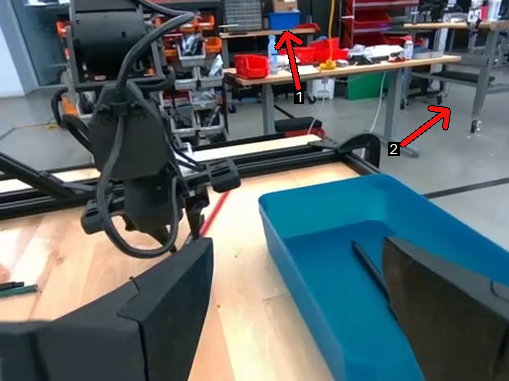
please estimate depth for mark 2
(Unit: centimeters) 401 cm.
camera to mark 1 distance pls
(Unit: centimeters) 362 cm.
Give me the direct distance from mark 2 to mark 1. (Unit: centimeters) 213 cm.
